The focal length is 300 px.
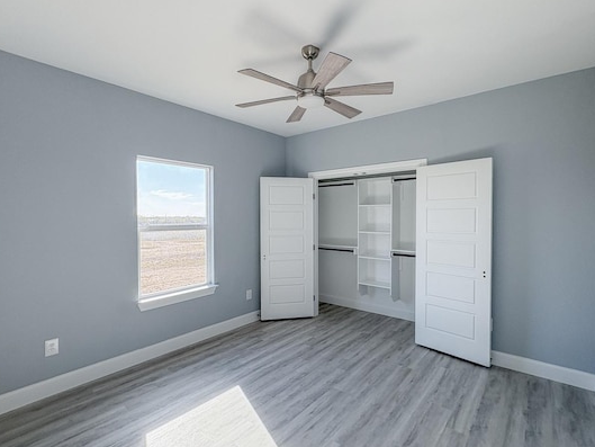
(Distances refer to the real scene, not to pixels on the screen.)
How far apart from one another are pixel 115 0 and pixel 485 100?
3.27 metres

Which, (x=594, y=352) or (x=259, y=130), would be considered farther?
(x=259, y=130)

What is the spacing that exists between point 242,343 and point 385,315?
224 cm

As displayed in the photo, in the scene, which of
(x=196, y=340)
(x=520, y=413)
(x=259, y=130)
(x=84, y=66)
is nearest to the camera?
(x=520, y=413)

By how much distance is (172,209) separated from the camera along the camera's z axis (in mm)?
3597

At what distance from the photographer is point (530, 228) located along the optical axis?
9.24 ft

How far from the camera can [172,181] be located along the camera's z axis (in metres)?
3.61

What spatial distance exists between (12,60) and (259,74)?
204cm

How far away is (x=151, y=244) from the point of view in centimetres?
341

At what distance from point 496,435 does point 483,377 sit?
0.84 metres

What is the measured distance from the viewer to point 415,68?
261 cm

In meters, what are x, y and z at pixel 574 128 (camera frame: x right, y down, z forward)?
(2.45, -0.84, 2.58)

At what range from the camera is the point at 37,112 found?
2608 mm

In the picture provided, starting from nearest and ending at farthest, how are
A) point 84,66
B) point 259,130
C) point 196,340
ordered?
point 84,66 → point 196,340 → point 259,130

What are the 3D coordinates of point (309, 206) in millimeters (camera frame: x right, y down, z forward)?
(192, -249, 4503)

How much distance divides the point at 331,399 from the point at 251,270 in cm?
225

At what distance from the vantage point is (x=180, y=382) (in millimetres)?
2838

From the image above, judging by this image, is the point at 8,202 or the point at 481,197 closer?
the point at 8,202

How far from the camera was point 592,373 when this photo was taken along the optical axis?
252 centimetres

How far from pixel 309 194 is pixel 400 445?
3.19 meters

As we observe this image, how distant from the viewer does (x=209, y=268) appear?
3.95m

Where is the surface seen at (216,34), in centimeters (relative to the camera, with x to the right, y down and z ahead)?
(-57, -133, 218)

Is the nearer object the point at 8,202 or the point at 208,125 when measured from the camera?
the point at 8,202
